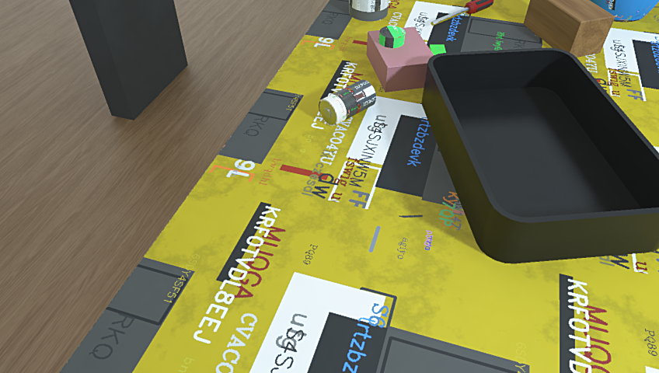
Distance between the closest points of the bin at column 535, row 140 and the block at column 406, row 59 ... 0.012 meters
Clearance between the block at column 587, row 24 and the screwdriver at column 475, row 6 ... 0.063 meters
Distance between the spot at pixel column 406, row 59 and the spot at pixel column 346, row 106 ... 0.114 meters
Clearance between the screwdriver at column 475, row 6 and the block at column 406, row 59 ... 0.068 meters
